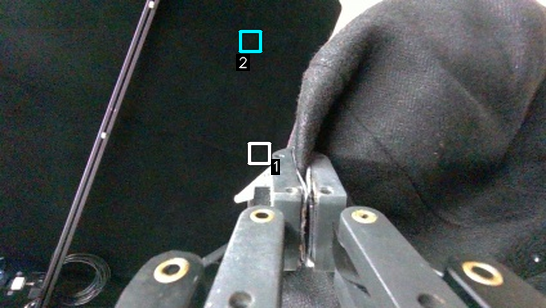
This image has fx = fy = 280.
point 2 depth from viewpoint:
1.206 meters
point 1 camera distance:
1.375 meters
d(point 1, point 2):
0.513 meters
